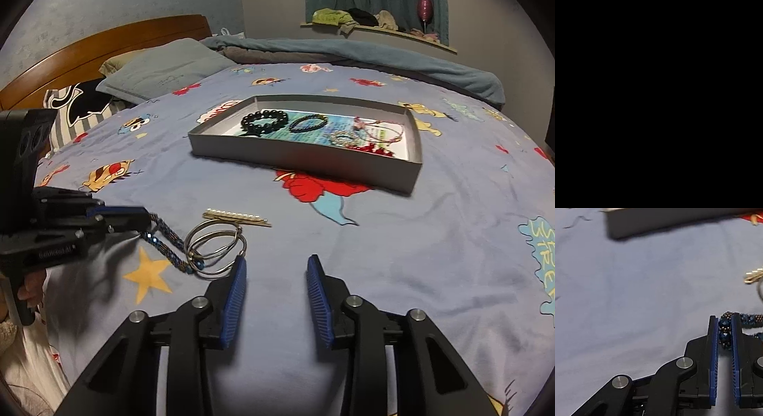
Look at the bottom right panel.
| straight-line distance the surface at 665,324 to the grey tray at 719,213 | 5.4 inches |
| Euclidean distance the surface at 742,217 to the bedspread at 624,291 | 5.8 inches |
| distance camera to the grey tray at 719,213 | 7.8 inches |
| the bedspread at 624,291 depth estimate | 6.9 inches |
| range offset the surface at 715,221 behind the surface at 665,324 | 1.9 inches |
| depth reading for the surface at 647,243 | 7.9 inches |
| lens-to-surface at 595,295 distance | 7.0 inches |
